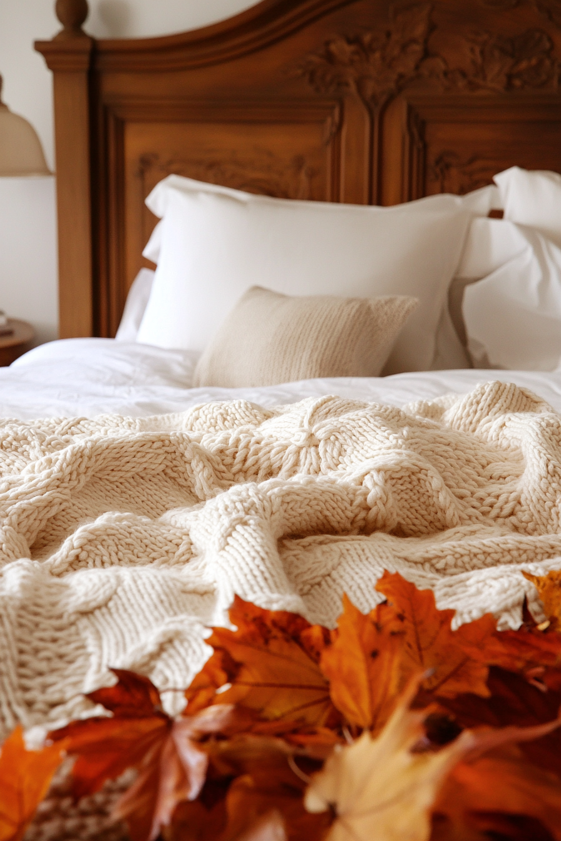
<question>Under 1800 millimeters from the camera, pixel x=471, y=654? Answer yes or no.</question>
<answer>yes</answer>
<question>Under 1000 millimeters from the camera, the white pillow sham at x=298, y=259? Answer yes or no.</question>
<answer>no</answer>
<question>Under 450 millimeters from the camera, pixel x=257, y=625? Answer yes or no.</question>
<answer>no</answer>
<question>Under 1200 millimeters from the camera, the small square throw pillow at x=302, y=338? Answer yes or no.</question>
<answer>no</answer>
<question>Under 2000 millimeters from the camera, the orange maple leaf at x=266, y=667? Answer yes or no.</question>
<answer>yes</answer>
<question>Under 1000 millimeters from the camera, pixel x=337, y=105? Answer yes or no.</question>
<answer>no</answer>
